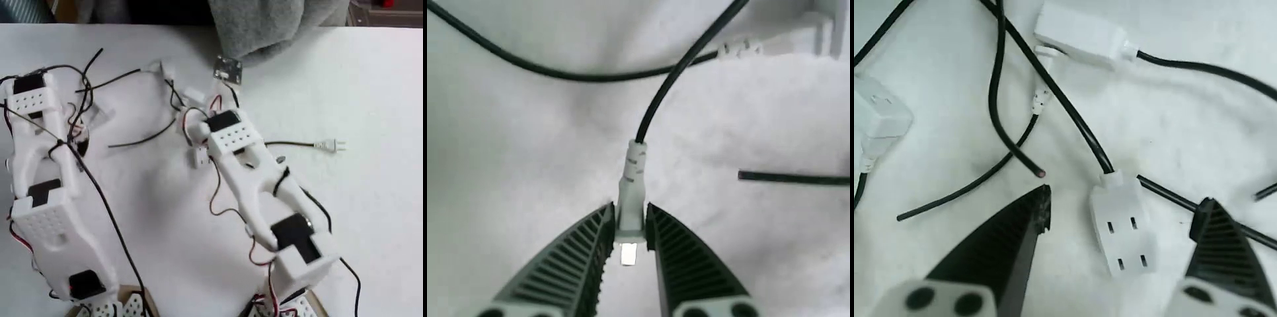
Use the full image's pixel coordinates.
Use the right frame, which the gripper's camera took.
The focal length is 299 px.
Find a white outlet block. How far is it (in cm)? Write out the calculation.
Position in the image: (1124, 240)
Edge pixels: (1109, 173), (1135, 274)
Span in the image = sqrt((1135 - 1109)**2 + (274 - 173)**2) = 104 px
Real span ~ 5.8 cm
Distance = focal length * real span / span in the image = 299 * 5.8 / 104 = 16.7 cm
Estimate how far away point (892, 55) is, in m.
0.25
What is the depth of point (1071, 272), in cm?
19.5
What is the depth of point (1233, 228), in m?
0.10
